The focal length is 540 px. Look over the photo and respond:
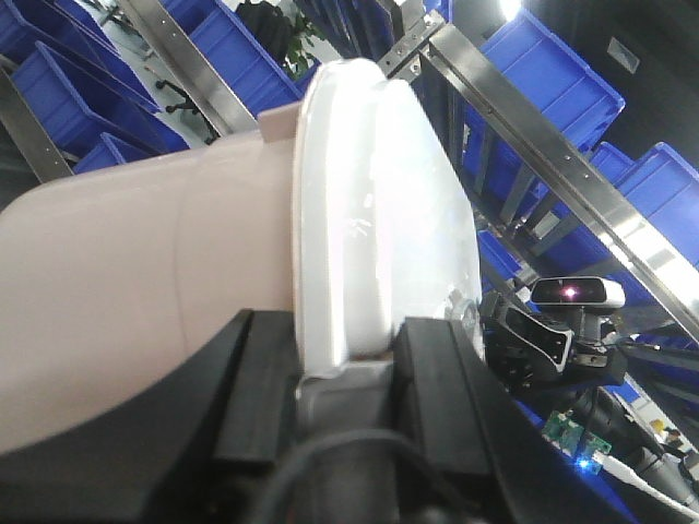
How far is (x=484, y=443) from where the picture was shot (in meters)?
0.08

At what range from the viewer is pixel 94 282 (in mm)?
152

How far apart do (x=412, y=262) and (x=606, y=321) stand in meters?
0.41

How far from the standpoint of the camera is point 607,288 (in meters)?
0.47

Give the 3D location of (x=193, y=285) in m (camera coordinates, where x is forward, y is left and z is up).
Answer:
(0.140, 0.037, -0.012)

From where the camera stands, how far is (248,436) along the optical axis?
7.9 cm

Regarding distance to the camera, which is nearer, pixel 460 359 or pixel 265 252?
pixel 460 359

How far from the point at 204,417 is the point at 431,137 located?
121 millimetres

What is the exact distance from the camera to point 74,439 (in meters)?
0.07

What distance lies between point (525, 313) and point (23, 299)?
373 mm

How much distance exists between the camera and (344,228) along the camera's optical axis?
107mm

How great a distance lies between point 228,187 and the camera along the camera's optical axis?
0.482 ft

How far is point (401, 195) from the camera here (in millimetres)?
139

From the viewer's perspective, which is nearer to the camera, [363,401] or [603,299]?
[363,401]

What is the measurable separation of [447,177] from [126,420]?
0.448 ft

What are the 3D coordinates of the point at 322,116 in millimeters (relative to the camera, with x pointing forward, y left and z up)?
(115, 3, 26)

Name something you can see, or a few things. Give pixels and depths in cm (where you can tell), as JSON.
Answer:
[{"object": "lid", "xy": [382, 209], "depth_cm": 11.2}, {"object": "bin", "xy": [79, 104]}]

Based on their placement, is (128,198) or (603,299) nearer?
(128,198)
